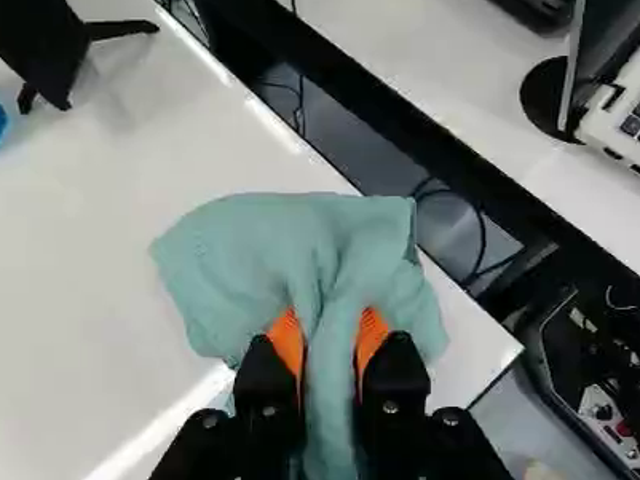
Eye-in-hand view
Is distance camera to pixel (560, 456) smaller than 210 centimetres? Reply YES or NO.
YES.
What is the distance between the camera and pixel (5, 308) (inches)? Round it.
12 inches or so.
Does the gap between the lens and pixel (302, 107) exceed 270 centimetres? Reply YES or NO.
NO.
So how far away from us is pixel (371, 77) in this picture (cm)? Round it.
About 35 centimetres.
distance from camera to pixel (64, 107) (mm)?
The camera is 318 millimetres from pixel (64, 107).
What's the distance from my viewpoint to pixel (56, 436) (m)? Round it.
Its depth is about 0.26 metres.
